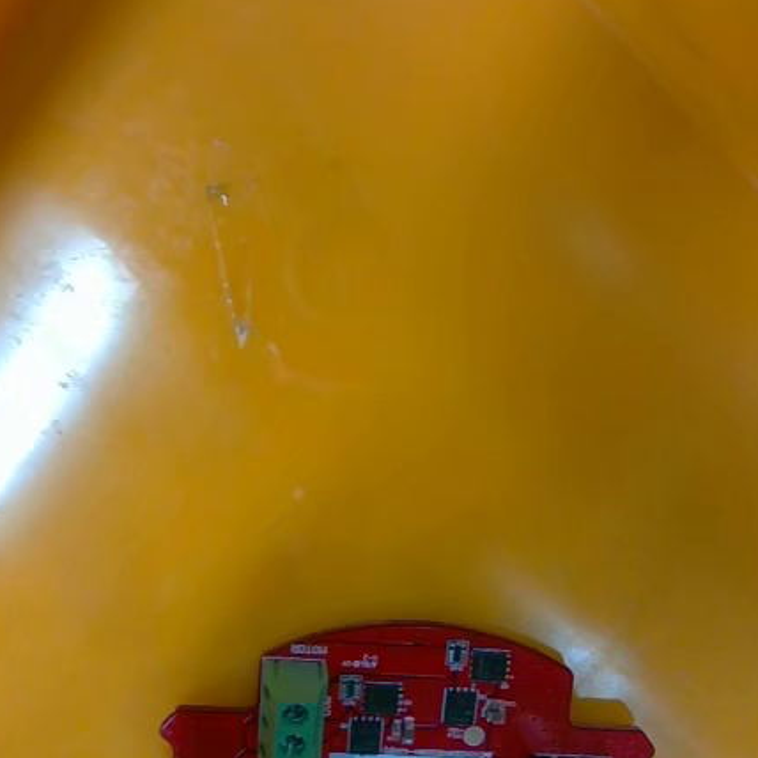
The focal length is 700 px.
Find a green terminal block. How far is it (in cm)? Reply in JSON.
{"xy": [291, 698], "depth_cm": 11.7}
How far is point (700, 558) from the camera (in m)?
0.12
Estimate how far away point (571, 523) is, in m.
0.12
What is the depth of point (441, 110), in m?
0.10
